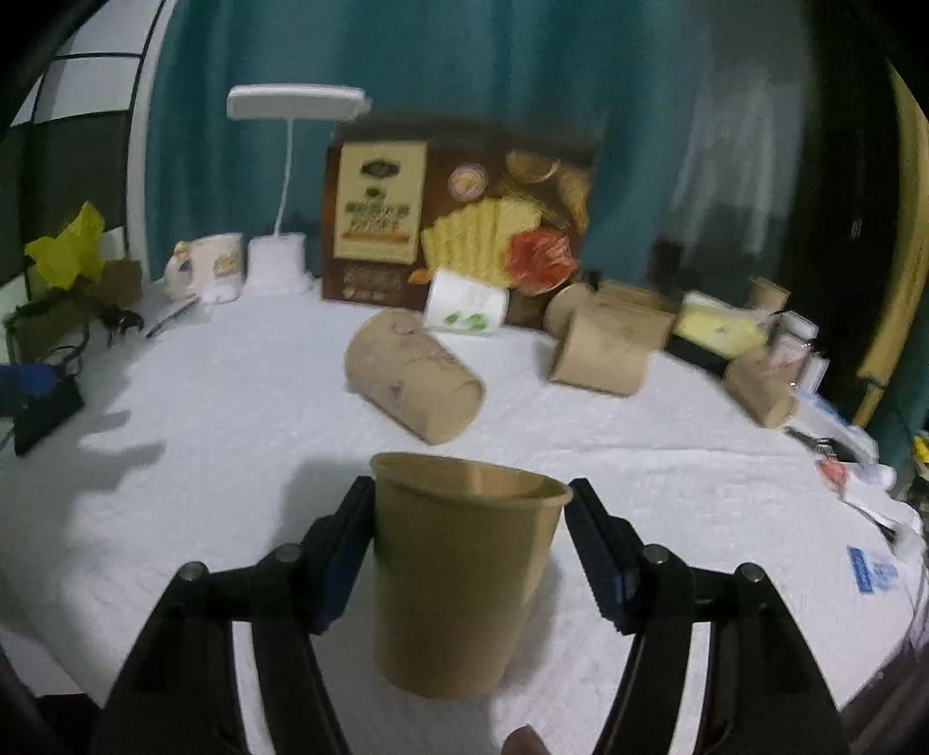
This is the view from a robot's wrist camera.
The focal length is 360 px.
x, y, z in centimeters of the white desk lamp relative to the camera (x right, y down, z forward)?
(-28.5, -19.4, 44.8)

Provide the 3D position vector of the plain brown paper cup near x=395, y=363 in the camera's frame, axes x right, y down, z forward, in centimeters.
(-4.7, -1.7, 22.6)

